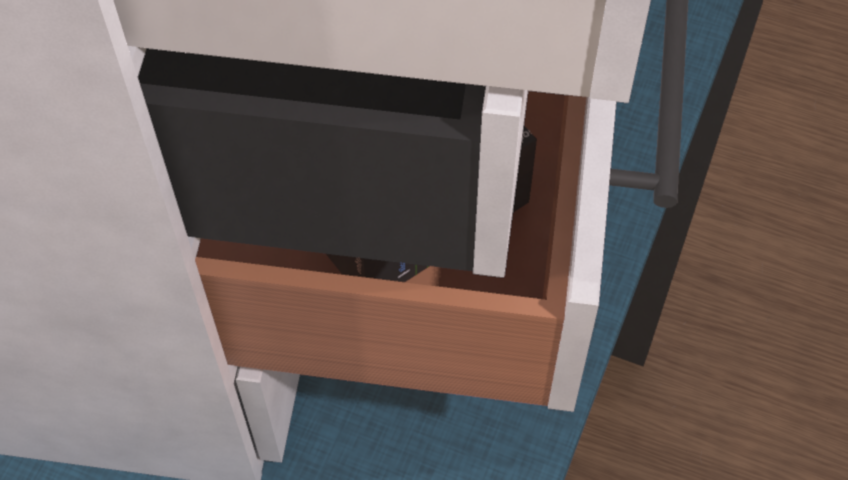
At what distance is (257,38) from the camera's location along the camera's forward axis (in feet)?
1.36

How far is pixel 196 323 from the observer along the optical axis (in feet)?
1.86

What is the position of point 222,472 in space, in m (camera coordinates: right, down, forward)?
(-0.110, 0.126, 0.728)

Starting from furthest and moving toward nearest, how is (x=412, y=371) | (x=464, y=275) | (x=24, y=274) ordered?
(x=464, y=275), (x=412, y=371), (x=24, y=274)

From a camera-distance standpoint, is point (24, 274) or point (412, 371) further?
point (412, 371)

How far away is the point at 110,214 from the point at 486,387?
0.21 metres

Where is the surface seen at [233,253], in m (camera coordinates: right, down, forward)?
(-0.095, 0.007, 0.666)

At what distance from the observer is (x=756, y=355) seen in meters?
1.73

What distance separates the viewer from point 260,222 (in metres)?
0.52

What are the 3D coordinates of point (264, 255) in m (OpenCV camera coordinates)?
(-0.079, 0.008, 0.665)

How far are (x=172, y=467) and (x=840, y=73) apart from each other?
147.7cm

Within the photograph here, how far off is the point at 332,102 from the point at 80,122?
0.14 meters

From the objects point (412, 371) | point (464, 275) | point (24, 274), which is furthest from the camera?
point (464, 275)

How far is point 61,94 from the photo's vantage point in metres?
0.43

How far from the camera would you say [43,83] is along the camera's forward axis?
0.43 metres

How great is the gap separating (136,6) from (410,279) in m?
0.28

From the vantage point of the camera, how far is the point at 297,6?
1.311ft

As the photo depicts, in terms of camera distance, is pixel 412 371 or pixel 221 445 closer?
pixel 412 371

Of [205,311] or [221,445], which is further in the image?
[221,445]

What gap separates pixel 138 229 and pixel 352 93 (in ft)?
0.38

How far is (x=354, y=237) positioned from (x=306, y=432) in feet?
0.89

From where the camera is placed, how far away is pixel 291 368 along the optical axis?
632 millimetres

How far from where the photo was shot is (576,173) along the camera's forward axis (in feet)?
1.92
